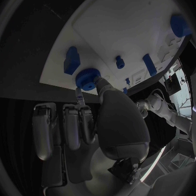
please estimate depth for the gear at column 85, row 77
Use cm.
About 12.4 centimeters

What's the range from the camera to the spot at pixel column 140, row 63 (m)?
About 0.123 meters

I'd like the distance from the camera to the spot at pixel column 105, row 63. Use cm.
About 10.1 centimeters

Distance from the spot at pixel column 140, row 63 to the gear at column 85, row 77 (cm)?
About 12.9 centimeters

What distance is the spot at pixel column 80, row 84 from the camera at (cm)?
About 13.6 centimeters

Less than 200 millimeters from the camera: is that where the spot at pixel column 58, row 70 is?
Yes

